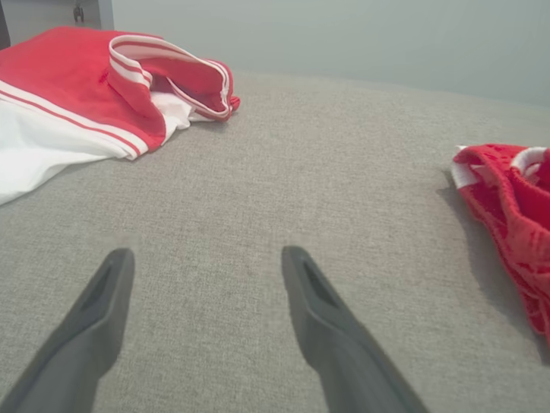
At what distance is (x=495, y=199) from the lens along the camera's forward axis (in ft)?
0.81

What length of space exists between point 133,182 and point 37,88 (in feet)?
0.41

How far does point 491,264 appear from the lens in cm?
23.9

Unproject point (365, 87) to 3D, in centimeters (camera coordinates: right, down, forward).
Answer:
(9.5, -12.6, 42.2)

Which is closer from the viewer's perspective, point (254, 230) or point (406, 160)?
point (254, 230)

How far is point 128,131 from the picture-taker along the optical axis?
275mm

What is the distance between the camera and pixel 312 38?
72.7cm

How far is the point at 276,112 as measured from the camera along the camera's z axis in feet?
1.16

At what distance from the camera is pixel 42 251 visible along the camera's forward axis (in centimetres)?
19.9

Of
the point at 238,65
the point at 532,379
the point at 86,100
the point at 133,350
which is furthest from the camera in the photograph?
the point at 238,65

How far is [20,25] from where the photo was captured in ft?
5.52

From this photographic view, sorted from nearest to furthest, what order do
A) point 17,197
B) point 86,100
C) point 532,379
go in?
point 532,379 → point 17,197 → point 86,100

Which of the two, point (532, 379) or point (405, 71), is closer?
point (532, 379)

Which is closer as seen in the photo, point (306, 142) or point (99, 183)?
point (99, 183)

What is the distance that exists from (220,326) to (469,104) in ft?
1.26

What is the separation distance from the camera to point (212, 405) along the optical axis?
16.3cm

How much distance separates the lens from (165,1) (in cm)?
68.9

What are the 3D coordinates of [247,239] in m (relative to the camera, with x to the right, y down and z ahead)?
(-0.017, 0.020, 0.224)

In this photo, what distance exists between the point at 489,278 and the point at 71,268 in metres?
0.23

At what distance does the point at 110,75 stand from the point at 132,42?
0.099ft

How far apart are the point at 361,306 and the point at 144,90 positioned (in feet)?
0.68

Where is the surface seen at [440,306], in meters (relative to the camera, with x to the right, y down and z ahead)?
(0.085, 0.053, 0.213)

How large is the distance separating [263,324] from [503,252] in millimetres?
145
